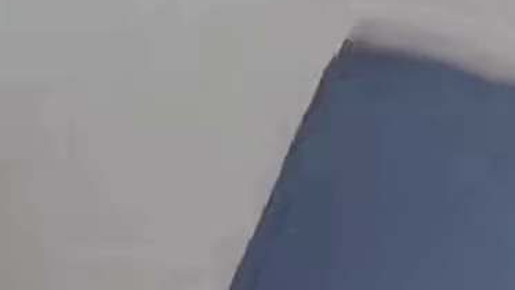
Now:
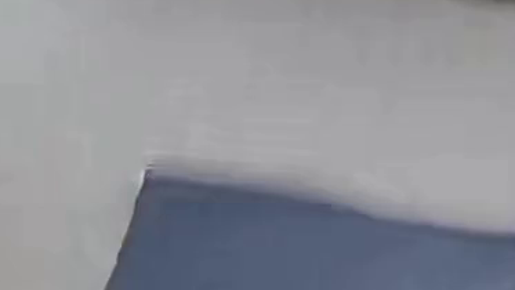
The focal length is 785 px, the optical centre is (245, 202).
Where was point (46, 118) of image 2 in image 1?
out of view
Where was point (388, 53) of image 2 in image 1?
out of view
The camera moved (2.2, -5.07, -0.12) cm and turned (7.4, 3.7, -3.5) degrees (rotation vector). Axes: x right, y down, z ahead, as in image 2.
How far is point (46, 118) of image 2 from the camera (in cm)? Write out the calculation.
In image 1: out of view, so can't triangulate
Depth by eye ≈ 59.3 cm
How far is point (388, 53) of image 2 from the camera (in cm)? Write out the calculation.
In image 1: out of view, so can't triangulate
Depth by eye ≈ 87.6 cm
